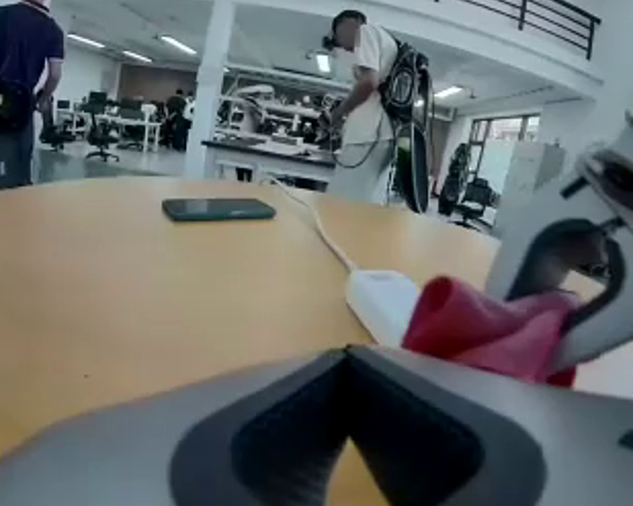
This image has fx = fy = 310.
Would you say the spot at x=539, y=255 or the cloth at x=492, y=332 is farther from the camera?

spot at x=539, y=255

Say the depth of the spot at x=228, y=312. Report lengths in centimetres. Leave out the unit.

26.4

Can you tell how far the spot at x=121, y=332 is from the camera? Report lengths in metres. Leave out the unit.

0.208

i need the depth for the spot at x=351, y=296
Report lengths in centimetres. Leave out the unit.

29.3

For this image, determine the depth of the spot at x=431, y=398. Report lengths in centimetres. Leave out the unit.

7.6

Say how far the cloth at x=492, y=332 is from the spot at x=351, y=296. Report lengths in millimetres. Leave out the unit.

167

